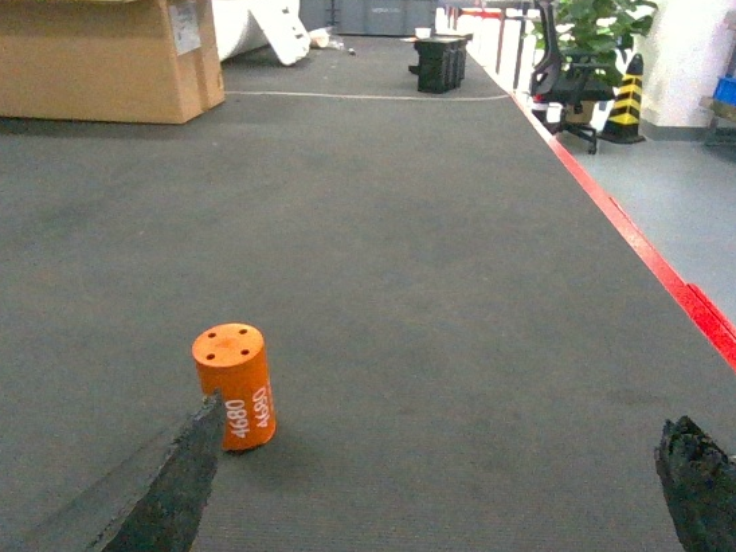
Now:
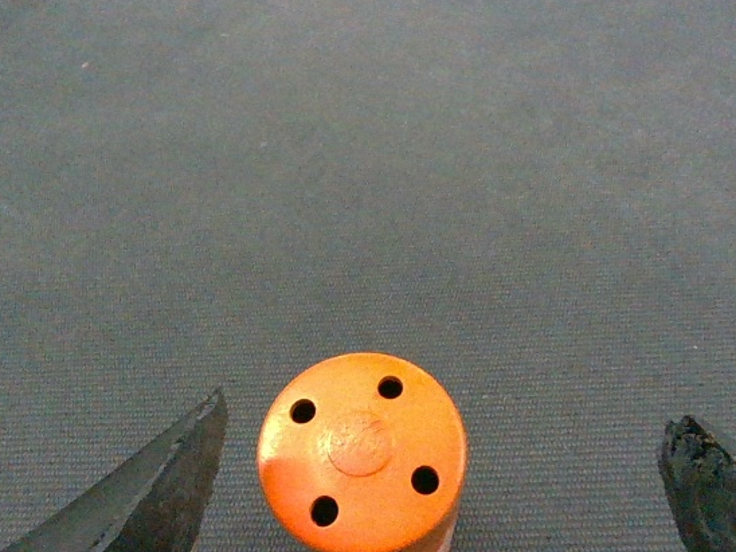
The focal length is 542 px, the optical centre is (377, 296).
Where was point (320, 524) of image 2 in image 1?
[208, 360]
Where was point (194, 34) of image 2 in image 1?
[204, 222]
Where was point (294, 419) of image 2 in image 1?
[209, 338]
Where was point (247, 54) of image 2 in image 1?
[233, 235]
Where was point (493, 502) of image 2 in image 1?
[297, 423]
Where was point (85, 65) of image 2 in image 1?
[137, 232]
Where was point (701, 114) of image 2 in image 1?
[469, 284]
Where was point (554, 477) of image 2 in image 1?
[327, 416]
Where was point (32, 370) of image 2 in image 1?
[89, 364]
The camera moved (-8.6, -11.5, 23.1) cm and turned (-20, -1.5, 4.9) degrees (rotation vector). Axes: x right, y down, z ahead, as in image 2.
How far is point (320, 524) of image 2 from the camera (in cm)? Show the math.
In image 1: (208, 360)
Lens distortion: small
With the camera's turn undone = (208, 360) rotated by (20, 1.5, -4.9) degrees = (219, 183)
Disparity in y = 183 - 524 = -341 px
Pixels from centre = 183 - 296 = -113 px
Depth = (focal length * move down - pixels from centre * move ahead) / disparity = (542 * (-11.5) - (-113) * 23.1) / (-341) = (-6233 - (-2610.3)) / (-341) = -3622.7 / (-341) = 10.6 cm
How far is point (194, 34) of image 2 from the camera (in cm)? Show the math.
In image 1: (204, 222)
Lens distortion: small
With the camera's turn undone = (204, 222) rotated by (20, 1.5, -4.9) degrees = (186, 30)
Disparity in x = 186 - 194 = -8 px, too small to triangulate
Depth by eye: about 43.4 cm
